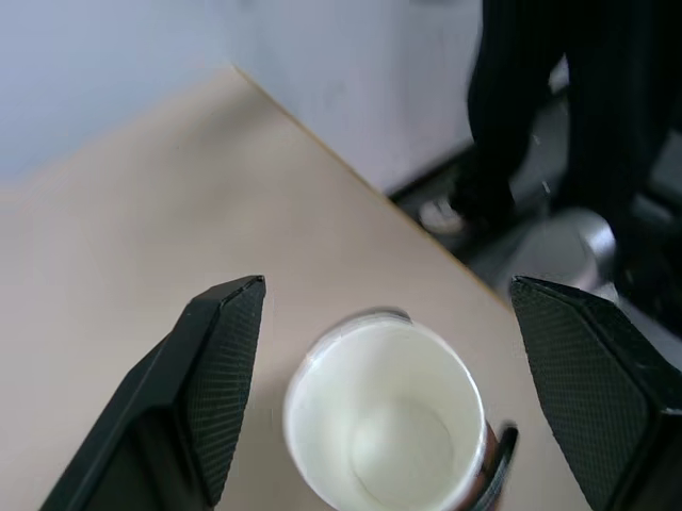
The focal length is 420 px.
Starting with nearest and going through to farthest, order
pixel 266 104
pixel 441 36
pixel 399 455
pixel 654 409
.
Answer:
pixel 654 409
pixel 399 455
pixel 266 104
pixel 441 36

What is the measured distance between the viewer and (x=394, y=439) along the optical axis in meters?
0.244

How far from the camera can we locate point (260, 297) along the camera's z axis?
9.8 centimetres

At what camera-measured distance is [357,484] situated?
0.230m

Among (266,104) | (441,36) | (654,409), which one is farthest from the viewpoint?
(441,36)

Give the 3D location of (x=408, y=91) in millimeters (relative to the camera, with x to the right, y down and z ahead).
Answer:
(149, -366, 919)

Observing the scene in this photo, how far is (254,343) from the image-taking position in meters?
0.094

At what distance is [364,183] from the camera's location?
37.5cm

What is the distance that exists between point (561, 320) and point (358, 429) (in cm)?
19.2

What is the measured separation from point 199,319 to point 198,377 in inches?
0.45

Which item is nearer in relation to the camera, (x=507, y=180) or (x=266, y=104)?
(x=266, y=104)

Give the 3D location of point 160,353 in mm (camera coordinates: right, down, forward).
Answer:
(-28, 15, 65)

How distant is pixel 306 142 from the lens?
0.422m

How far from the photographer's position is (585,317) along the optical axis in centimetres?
7.3

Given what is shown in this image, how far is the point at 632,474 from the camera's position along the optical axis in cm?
6.2

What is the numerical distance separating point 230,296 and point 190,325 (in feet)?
0.039

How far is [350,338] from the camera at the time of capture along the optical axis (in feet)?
0.661

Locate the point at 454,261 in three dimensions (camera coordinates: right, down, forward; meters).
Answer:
(0.086, 0.003, 0.317)

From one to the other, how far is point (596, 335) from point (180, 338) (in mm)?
68

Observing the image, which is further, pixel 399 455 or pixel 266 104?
pixel 266 104

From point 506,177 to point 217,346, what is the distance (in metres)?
0.958

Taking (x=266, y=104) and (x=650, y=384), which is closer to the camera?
(x=650, y=384)
